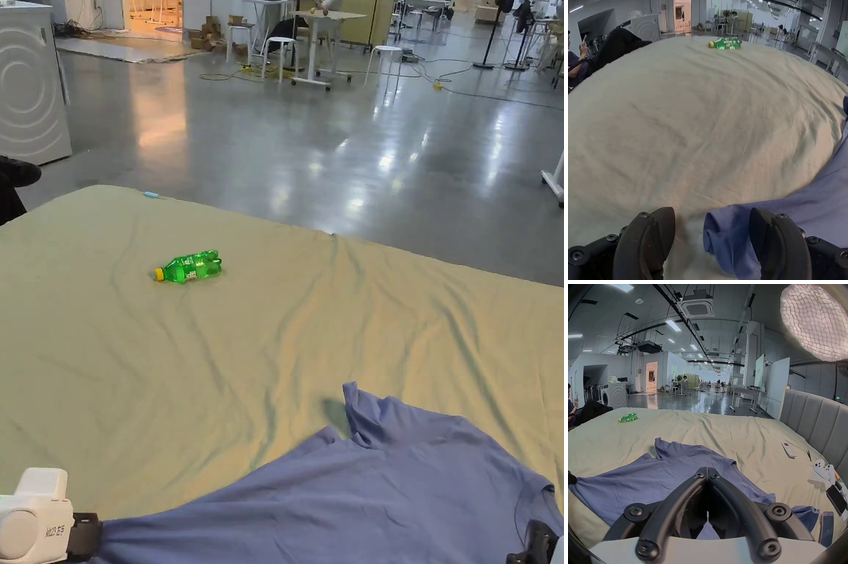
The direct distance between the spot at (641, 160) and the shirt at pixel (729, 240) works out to 5.2 inches.
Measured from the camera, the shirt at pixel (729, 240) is 3.9 inches away.
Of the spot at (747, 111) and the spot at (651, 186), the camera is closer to the spot at (651, 186).
